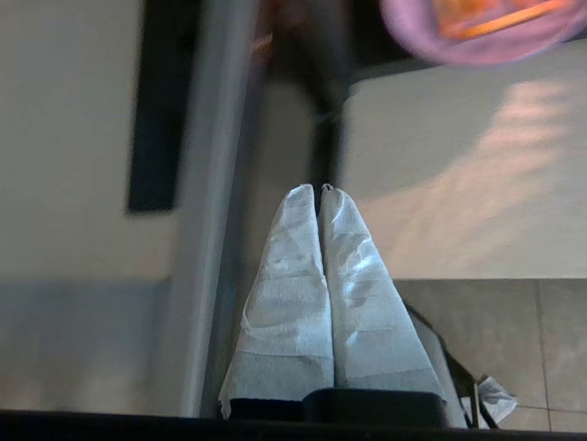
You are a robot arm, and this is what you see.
Q: How far is the spot at pixel [583, 151] away from the plate at pixel [471, 52]?
a: 4.2 cm
b: 6.6 cm
c: 15.8 cm
d: 10.2 cm
A: c: 15.8 cm
Q: Tell me by how much the spot at pixel [518, 308] is farther from the camera than the spot at pixel [401, 214].
a: 60.9 cm
b: 95.8 cm
A: a: 60.9 cm
Q: Judging from the image, how far is the spot at pixel [444, 79] from the spot at pixel [180, 94]?
a: 35.7 cm
b: 22.4 cm
A: a: 35.7 cm
